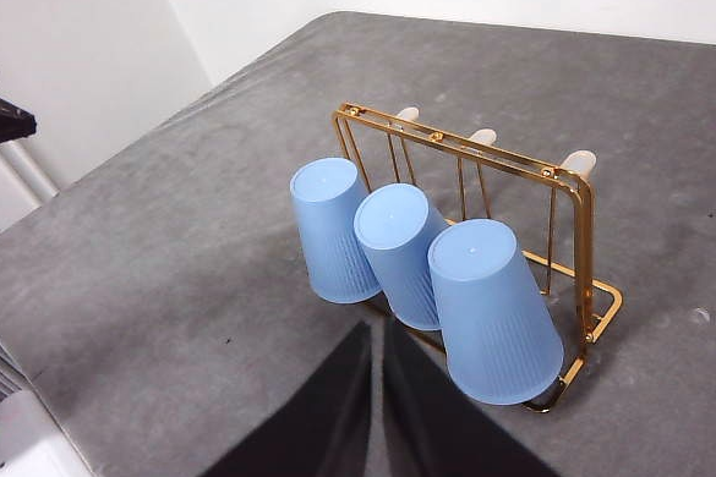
- camera-to-holder near <558, 177> distance: 34 cm.
- L/R offset from the gripper to the holder near <558, 177>: Right 11 cm.
